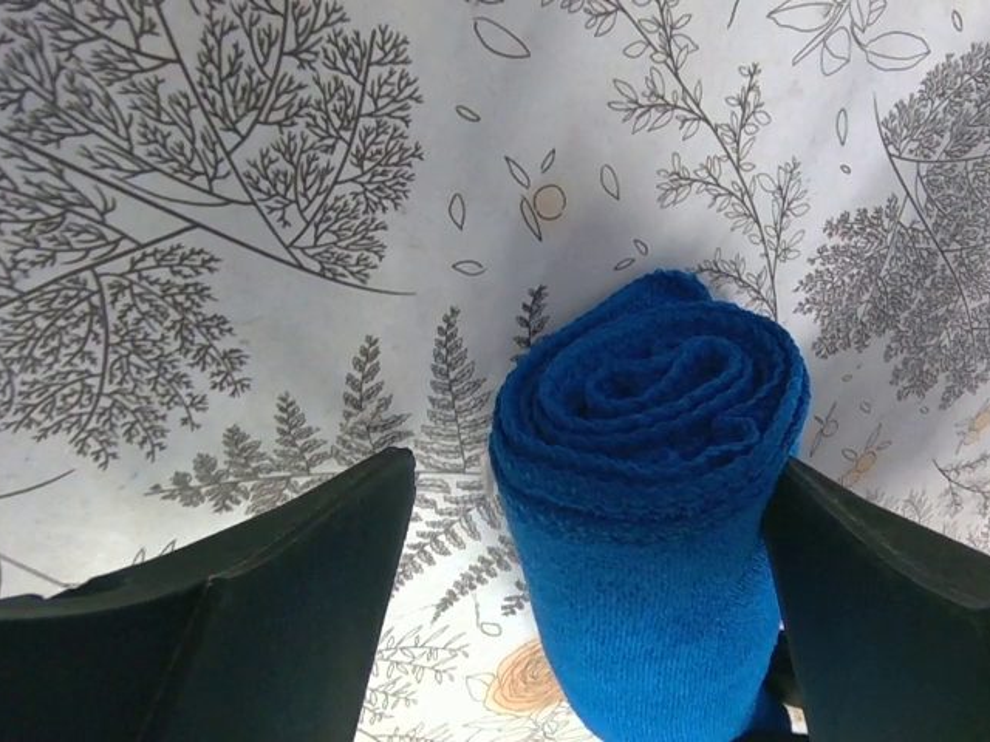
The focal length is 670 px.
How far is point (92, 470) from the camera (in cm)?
12.6
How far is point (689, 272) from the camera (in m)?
0.161
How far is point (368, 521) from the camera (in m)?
0.121
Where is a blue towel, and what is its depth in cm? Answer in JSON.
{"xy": [653, 402], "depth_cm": 13.1}
